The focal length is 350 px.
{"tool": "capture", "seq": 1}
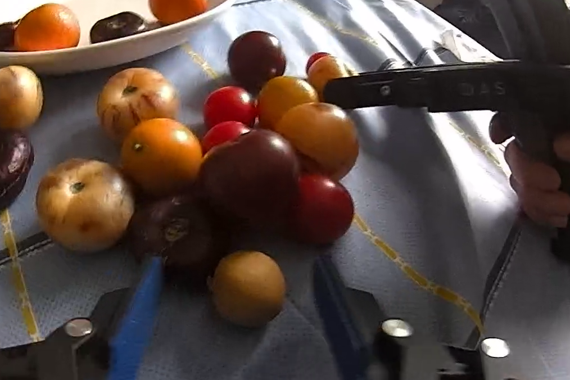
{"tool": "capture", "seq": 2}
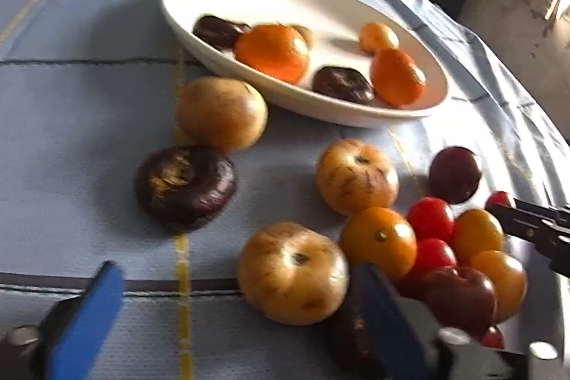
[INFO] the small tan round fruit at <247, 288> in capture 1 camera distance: 12 cm
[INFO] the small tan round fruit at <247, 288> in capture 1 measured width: 3 cm
